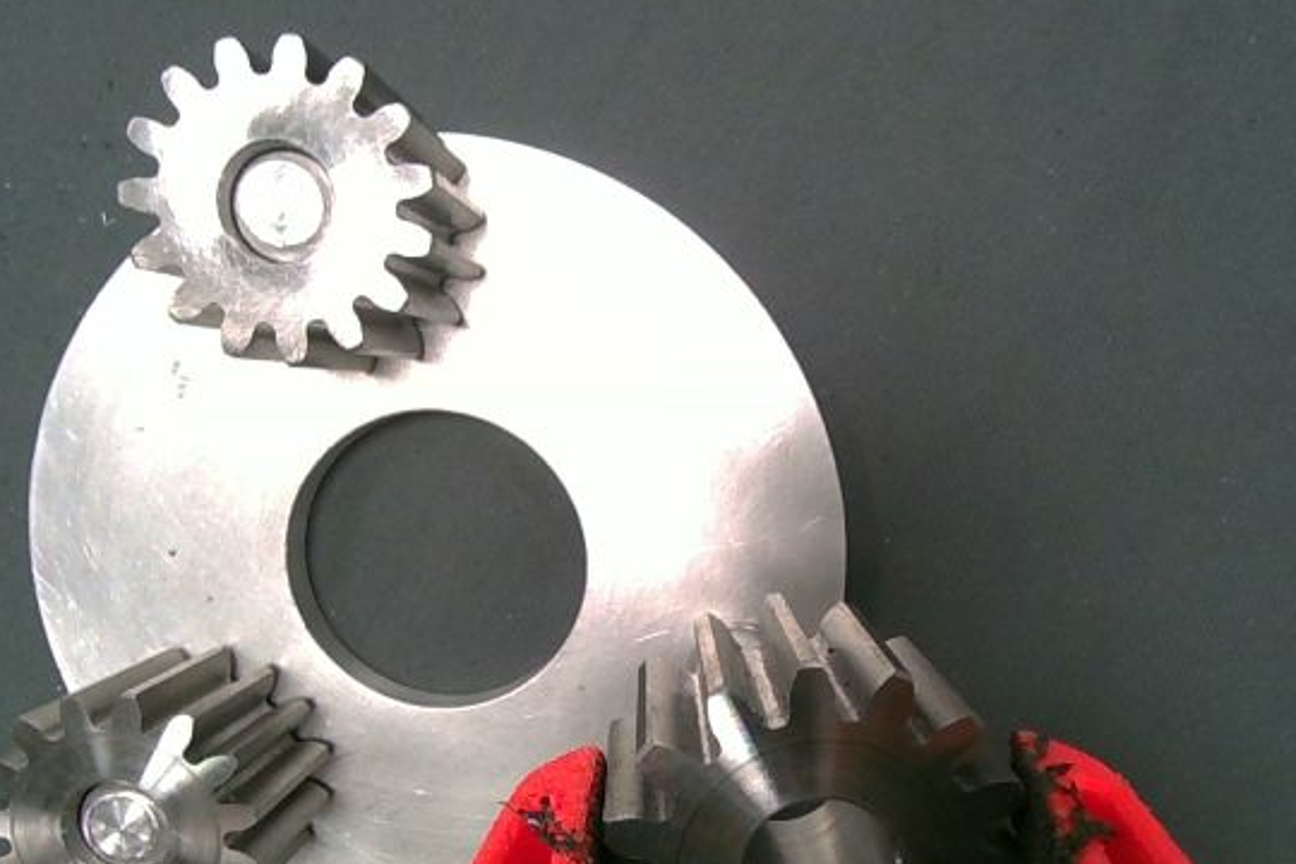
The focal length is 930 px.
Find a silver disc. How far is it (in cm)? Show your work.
Pixel: (615, 344)
Edge pixels: (218, 646), (710, 247)
Size in the image = sqrt((710 - 218)**2 + (646 - 247)**2) = 633 px
Physical size ~ 10.9 cm
Depth = focal length * physical size / size in the image = 930 * 10.9 / 633 = 16.0 cm
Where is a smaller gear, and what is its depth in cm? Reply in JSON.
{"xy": [162, 793], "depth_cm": 13.5}
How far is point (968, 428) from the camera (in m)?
0.166
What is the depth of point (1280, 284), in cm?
16.3
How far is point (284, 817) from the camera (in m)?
0.149
